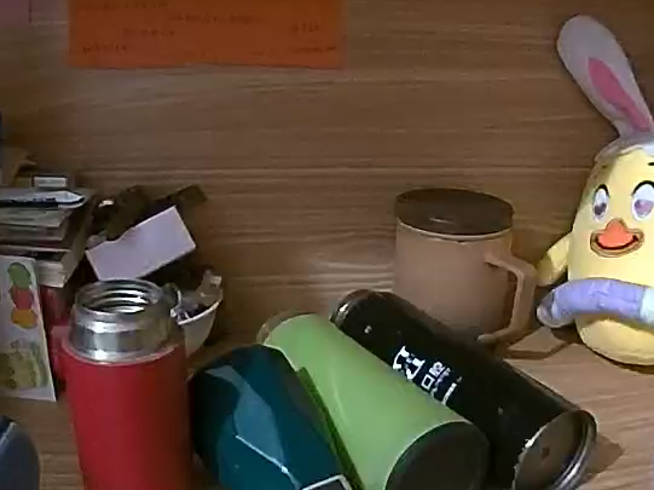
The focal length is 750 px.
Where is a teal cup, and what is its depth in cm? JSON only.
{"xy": [271, 456], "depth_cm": 35.8}
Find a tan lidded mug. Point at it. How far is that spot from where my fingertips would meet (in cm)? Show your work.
Where the fingertips would meet: at (346, 407), depth ~ 13.1 cm
Tan lidded mug: at (455, 263), depth ~ 53.0 cm
Ahead = object depth - fingertip depth = 53.0 - 13.1 = 39.9 cm
Right of the fingertips ~ 7.7 cm
Down from the fingertips ~ 0.1 cm
Straight-line distance = sqrt(ahead**2 + right**2 + down**2) = sqrt(39.9**2 + 7.7**2 + 0.1**2) = 40.6 cm
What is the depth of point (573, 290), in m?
0.53
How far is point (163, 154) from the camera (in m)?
0.57
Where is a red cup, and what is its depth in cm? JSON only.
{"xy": [128, 410], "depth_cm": 33.1}
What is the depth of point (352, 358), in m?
0.44
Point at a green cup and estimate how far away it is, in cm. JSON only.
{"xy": [374, 421], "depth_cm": 38.0}
